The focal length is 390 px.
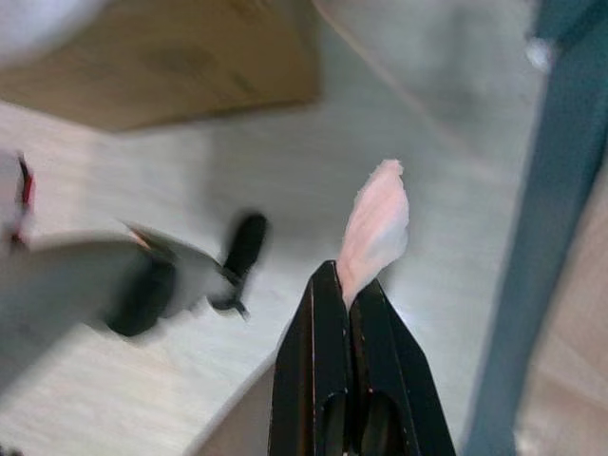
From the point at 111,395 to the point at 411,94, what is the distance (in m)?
0.79

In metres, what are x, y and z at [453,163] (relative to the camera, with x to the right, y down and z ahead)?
(0.225, -0.089, 0.580)

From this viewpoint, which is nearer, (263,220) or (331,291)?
(331,291)

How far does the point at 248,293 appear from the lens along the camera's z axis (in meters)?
0.66

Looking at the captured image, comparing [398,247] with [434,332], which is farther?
[434,332]

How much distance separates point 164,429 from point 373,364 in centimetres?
78.0

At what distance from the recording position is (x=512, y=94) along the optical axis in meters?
0.56

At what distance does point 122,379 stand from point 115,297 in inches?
20.58

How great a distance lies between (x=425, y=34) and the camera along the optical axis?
0.58 meters

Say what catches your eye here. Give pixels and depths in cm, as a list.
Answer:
- pale scrap [376,222]: 8.3 cm

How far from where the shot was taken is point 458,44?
57.2cm

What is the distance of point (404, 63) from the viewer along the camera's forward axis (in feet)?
1.94

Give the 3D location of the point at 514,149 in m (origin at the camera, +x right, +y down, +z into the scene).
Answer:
(0.305, -0.107, 0.556)

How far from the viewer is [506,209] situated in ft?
1.84

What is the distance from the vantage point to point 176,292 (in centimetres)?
37.2

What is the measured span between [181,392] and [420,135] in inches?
24.05

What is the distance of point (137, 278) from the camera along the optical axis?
1.096 feet

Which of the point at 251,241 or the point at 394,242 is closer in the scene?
the point at 394,242
